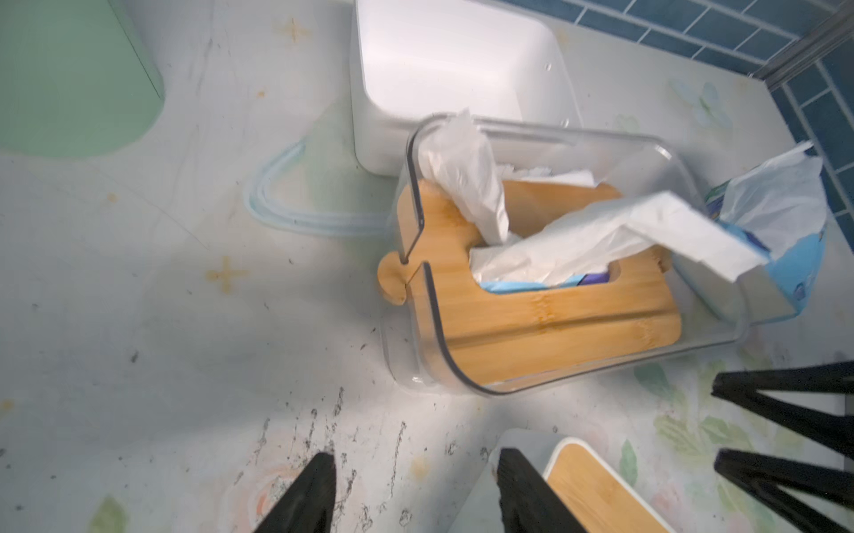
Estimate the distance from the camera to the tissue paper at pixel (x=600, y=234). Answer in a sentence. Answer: From the look of it, the tissue paper at pixel (x=600, y=234) is 13.0 centimeters from the camera.
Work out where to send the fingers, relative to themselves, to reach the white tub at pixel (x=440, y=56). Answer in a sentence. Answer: In the end effector's own frame, reaching the white tub at pixel (x=440, y=56) takes a move of 2.3 centimeters to the right, 14.4 centimeters up and 29.9 centimeters forward.
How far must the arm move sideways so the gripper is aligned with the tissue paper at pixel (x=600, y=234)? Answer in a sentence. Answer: I need to move sideways to line up with the tissue paper at pixel (x=600, y=234), and the move is 8.0 centimeters to the right.
